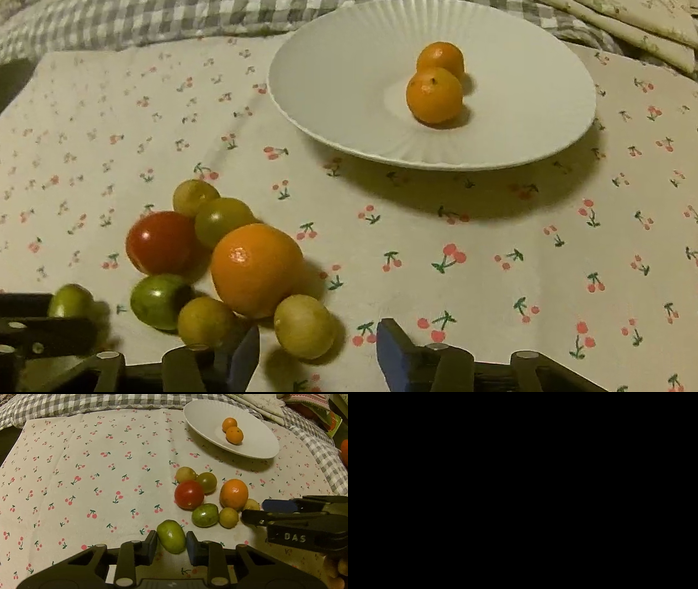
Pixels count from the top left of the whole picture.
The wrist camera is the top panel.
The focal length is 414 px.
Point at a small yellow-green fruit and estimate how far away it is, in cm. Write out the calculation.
Location: (304, 326)
Endpoints: (279, 303), (328, 352)
Span in the image = √((328 − 279)² + (352 − 303)²) = 69 px
Physical span ≈ 2.9 cm
Distance = focal length × physical span / span in the image = 414 × 2.9 / 69 = 17.4 cm
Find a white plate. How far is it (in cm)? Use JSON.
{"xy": [330, 92], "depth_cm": 26.3}
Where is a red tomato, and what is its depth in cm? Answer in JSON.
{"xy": [160, 242], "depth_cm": 19.4}
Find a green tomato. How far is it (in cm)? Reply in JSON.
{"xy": [160, 300], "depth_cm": 17.8}
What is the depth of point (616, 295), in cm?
16.5
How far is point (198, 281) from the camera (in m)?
0.21
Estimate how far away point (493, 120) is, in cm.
24.4
